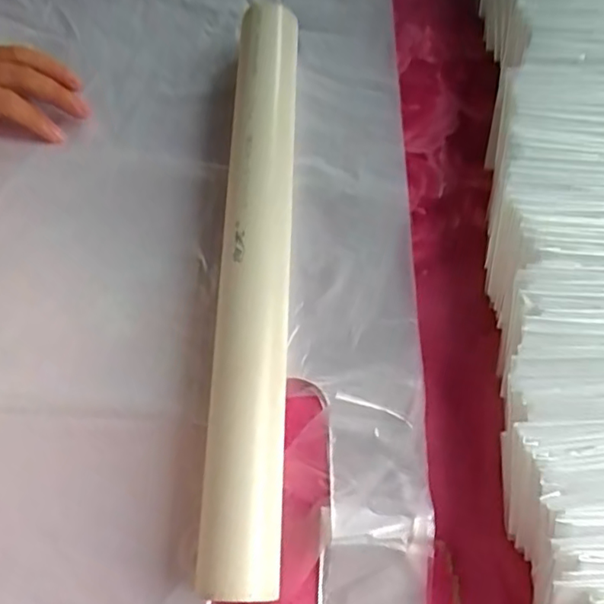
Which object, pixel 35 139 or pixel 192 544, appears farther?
pixel 35 139

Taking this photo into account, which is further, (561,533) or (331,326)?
(331,326)

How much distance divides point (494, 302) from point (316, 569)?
17.6cm

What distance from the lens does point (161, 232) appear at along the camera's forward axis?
0.382 meters

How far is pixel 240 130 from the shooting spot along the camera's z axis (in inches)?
14.78

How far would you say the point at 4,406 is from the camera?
0.335 metres

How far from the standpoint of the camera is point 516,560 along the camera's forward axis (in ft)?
0.989

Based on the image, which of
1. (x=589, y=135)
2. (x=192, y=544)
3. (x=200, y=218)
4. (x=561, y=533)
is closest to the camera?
(x=561, y=533)

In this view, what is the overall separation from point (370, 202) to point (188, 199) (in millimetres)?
116

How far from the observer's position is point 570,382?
293 millimetres

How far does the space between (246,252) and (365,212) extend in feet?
0.293

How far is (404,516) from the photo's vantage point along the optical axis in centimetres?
30.2

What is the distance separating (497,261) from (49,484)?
27.5cm

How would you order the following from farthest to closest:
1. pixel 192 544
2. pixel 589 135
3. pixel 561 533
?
pixel 589 135 → pixel 192 544 → pixel 561 533

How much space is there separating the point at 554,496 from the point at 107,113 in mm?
356

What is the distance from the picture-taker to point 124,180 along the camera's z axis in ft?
1.283

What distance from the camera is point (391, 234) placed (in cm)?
36.6

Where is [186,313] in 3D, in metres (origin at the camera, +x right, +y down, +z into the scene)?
(-0.069, 0.007, 0.354)

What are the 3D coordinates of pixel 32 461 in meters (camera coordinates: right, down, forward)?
(-0.147, 0.087, 0.322)

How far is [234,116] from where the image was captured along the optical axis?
0.388 m

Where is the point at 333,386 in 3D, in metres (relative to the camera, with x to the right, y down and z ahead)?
(0.017, 0.047, 0.331)

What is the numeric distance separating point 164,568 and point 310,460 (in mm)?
92

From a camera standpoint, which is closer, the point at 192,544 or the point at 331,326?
the point at 192,544
